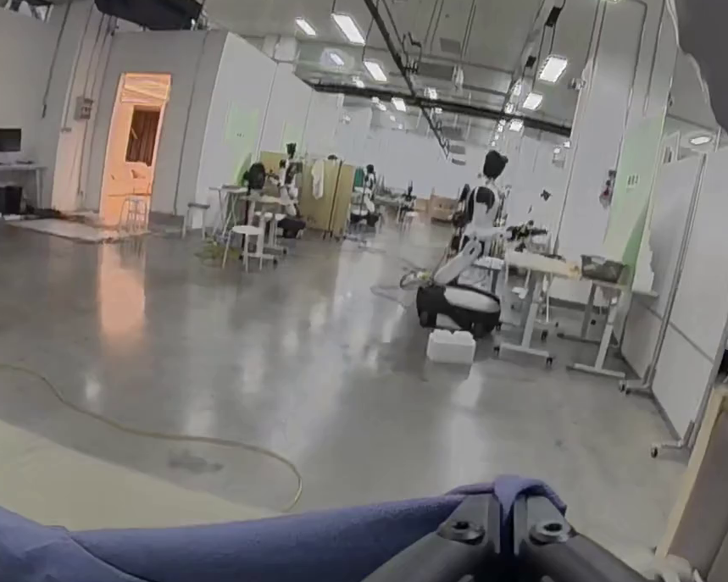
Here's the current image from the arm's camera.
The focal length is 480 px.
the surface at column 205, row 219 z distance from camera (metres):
6.7
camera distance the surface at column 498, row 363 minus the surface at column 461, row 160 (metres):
-3.4
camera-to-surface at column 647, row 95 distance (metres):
4.8
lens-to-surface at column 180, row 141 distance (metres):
6.6
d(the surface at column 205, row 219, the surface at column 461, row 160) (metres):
3.8
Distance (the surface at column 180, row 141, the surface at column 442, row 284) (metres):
4.7
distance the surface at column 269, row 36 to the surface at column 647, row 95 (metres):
5.7
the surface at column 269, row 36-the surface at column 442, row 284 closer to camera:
surface at column 442, row 284
